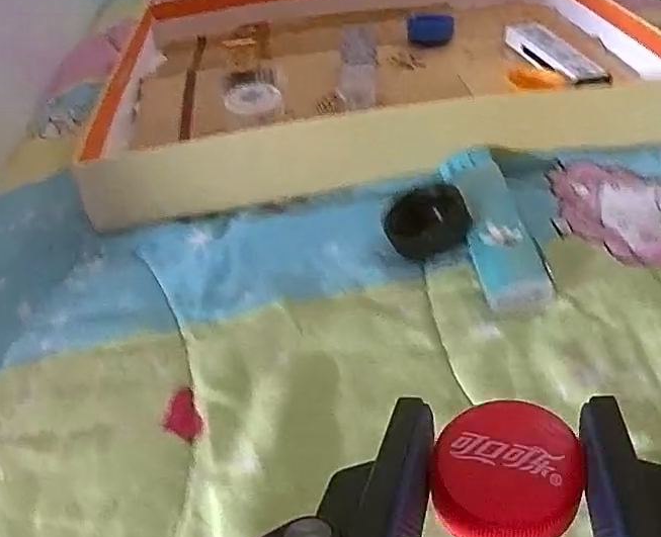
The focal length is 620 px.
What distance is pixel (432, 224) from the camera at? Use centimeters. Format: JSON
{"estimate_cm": 21.7}
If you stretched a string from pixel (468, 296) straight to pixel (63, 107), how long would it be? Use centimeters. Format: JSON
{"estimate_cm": 29.0}
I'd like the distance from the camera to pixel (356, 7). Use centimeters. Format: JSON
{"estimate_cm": 42.0}
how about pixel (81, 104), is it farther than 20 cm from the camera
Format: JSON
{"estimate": true}
